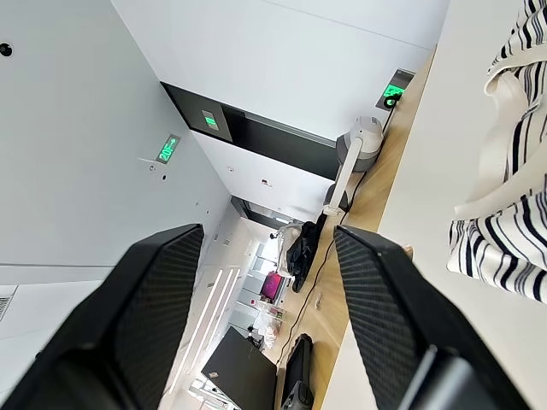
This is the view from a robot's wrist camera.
Give me the range from the camera to the surface at (461, 207).
Close to 20.1 cm.
Which is further off, the surface at (323, 254) or the surface at (492, 308)?
My answer is the surface at (323, 254).
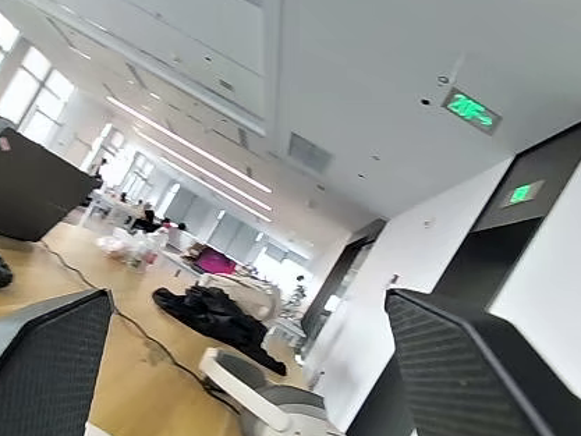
Give me the range from the camera to the surface at (567, 46).
Close to 215.7 cm.
Which is further off, the surface at (574, 75) or the surface at (226, 335)?
My answer is the surface at (574, 75).
